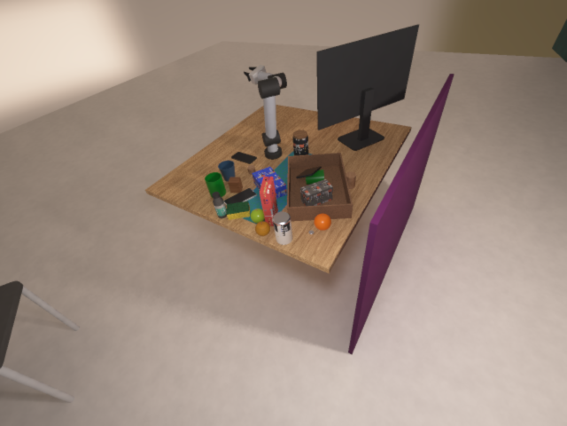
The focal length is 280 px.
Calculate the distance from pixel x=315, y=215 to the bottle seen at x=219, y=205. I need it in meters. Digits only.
0.40
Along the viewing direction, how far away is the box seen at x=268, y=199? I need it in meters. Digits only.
1.05
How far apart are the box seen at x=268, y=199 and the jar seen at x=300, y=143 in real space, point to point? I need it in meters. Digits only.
0.50
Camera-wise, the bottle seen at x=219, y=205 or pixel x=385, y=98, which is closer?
bottle seen at x=219, y=205
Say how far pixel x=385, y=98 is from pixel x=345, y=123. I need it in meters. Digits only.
0.30
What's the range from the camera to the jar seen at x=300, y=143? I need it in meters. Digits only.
1.42
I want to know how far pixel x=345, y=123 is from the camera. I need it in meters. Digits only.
1.73
